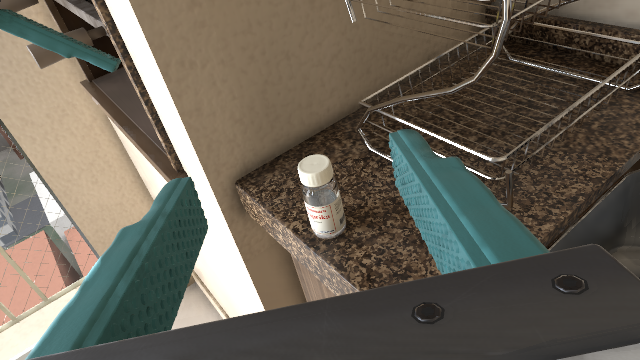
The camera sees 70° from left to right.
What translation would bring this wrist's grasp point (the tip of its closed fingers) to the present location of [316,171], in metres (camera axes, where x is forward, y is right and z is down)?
(0.323, 0.006, -0.010)

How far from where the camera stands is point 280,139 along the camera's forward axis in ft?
2.373

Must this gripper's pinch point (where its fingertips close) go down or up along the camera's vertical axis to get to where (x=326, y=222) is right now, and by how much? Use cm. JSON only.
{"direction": "down", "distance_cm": 5.0}

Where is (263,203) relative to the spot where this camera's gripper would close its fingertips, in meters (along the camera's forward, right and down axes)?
(0.462, -0.070, 0.032)

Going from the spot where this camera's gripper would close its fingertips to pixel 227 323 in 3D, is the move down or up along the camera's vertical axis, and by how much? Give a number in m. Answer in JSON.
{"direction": "down", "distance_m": 0.023}

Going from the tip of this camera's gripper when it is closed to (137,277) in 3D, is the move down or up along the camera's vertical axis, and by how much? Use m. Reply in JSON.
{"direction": "down", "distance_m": 0.025}

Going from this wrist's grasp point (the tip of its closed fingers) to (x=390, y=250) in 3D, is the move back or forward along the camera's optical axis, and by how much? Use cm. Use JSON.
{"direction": "forward", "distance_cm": 35.1}

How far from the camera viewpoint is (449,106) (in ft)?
2.461

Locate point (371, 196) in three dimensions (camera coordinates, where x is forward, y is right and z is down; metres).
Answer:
(0.616, 0.069, 0.022)

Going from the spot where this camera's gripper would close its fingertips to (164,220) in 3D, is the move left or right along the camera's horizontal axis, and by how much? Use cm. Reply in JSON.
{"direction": "left", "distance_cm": 4.0}

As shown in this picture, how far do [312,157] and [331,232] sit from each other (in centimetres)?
9.6

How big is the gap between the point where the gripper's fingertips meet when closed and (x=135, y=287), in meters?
0.082

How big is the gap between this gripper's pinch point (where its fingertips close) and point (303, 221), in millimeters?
421

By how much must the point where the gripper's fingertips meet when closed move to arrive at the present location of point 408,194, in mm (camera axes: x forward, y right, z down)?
(-27, 40, 4)

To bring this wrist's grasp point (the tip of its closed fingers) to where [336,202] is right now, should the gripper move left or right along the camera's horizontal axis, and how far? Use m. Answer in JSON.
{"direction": "right", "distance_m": 0.029}

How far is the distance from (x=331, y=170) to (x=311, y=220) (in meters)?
0.074

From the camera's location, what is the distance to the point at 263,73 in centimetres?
65.6

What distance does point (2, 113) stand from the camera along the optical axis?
1229mm

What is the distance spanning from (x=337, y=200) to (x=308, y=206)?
1.37 inches

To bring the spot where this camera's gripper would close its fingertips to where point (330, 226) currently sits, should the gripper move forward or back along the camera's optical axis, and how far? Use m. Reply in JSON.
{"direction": "forward", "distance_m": 0.367}
